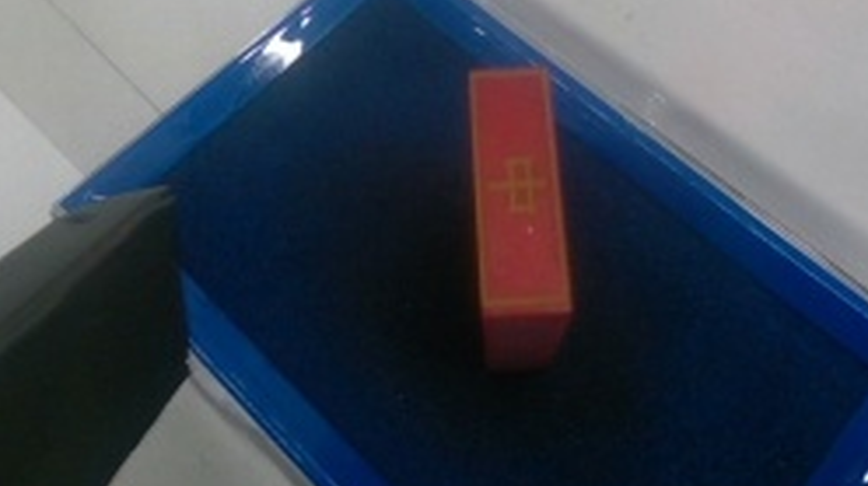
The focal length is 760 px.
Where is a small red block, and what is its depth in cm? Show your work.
Location: (516, 134)
Opposite edges: (476, 221), (560, 217)
Span in pixels = √((560 − 476)² + (221 − 217)²) = 84 px
Actual span ≈ 1.0 cm
Distance = focal length × actual span / span in pixels = 760 × 1.0 / 84 = 9.0 cm
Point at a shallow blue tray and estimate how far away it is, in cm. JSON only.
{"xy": [680, 459], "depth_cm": 11.9}
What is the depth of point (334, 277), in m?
0.131
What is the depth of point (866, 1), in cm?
17.2
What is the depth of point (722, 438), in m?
0.120
